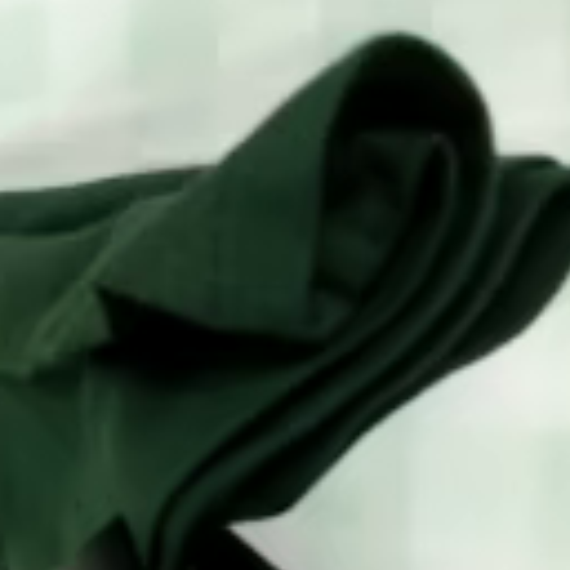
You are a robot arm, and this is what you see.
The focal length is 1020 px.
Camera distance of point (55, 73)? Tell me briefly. 39.1cm or so.
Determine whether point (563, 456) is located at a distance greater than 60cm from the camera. Nope.
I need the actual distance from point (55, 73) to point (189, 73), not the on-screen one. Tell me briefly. approx 6.2cm
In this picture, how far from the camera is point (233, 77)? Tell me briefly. About 35.4cm from the camera.
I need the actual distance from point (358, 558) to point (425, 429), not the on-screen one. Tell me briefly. My estimate is 5.2cm.
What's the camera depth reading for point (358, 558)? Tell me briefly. 34.7cm or so.
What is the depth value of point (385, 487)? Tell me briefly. Roughly 34.0cm from the viewpoint.
